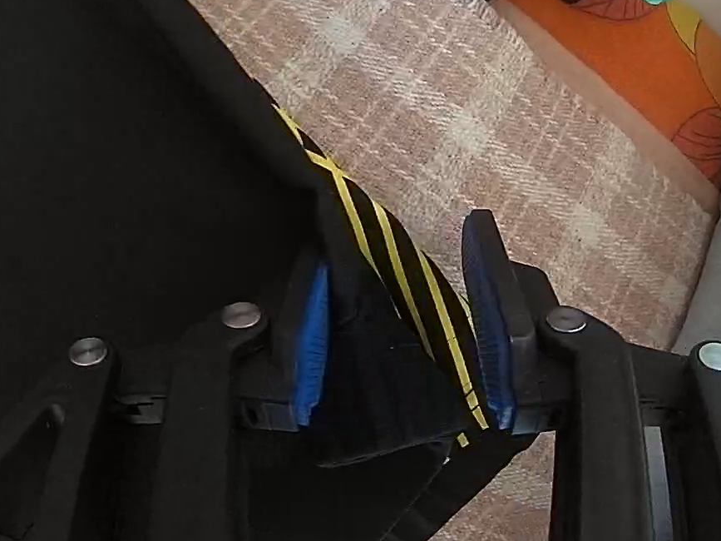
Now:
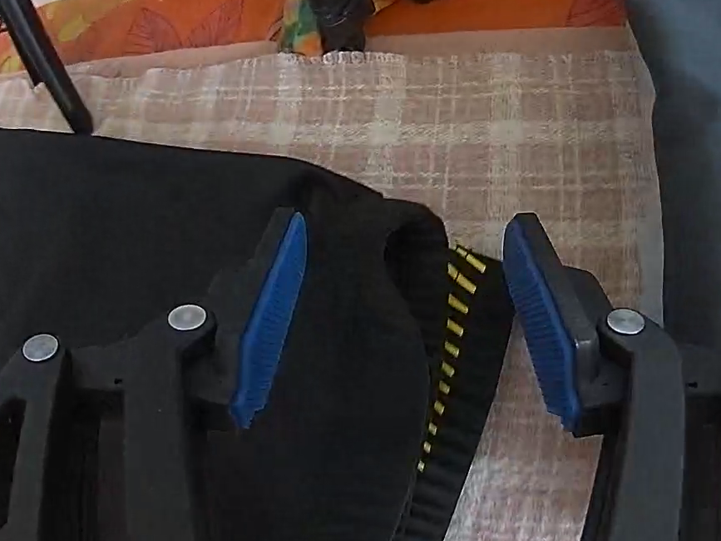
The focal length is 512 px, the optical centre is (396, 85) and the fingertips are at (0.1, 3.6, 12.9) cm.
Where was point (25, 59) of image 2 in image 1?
out of view
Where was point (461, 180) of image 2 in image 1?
[523, 250]
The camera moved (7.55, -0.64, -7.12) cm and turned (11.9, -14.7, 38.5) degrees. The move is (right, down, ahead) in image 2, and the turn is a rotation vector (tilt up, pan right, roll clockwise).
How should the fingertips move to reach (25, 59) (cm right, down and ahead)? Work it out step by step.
Match in image 1: out of view, so can't triangulate
Depth ≈ 25.2 cm
Right of the camera ≈ -22.7 cm
Down from the camera ≈ -1.6 cm
From the fingertips = (right, down, depth) - fingertips = (-22.7, -1.6, 25.2) - (0.1, 3.6, 12.9) = (-22.8, -5.2, 12.3) cm
Between the fingers? no
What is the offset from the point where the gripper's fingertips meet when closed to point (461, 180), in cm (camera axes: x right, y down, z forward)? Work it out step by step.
Match in image 1: (523, 250)
Lens distortion: small
Corrected for the turn = (523, 250) rotated by (-11.9, 14.7, -38.5) degrees = (818, 207)
Parallax in x = 818 - 461 = 357 px
Pixels from centre = 818 - 396 = 422 px
Depth = (focal length × move right - pixels from centre × move ahead) / parallax = (512 × 7.55 - 422 × (-7.12)) / 357 = (3865.6 - (-3004.64)) / 357 = 6870.24 / 357 = 19.2 cm
Right of the camera = (x - centre x) × depth / focal length = (461 - 396) × 19.2 / 512 = 2.4 cm
Down from the camera = (y - centre y) × depth / focal length = (180 - 85) × 19.2 / 512 = 3.6 cm
From the fingertips = (right, down, depth) - fingertips = (2.4, 3.6, 19.2) - (0.1, 3.6, 12.9) = (2.3, 0.0, 6.3) cm
Between the fingers? no
